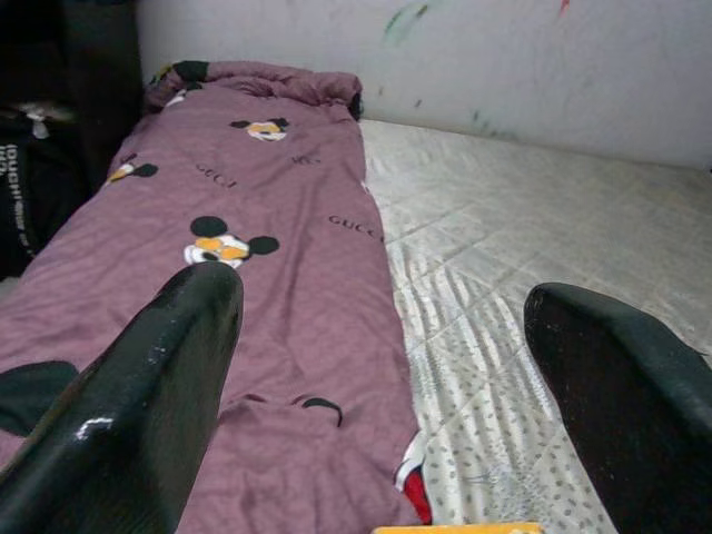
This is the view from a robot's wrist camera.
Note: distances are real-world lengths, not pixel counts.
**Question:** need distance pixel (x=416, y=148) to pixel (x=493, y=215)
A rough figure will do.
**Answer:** The distance is about 35cm.

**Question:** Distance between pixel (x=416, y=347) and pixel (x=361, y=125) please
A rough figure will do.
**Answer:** It comes to 85cm.

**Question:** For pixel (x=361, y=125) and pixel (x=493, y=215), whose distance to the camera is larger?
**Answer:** Probably pixel (x=361, y=125).

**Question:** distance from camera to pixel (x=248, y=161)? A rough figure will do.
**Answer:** 87cm.

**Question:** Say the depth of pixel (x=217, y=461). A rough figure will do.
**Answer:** Roughly 35cm from the viewpoint.

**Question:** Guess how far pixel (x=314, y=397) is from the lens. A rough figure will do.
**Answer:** I'd say 44cm.

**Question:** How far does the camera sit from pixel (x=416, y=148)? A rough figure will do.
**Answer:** I'd estimate 118cm.

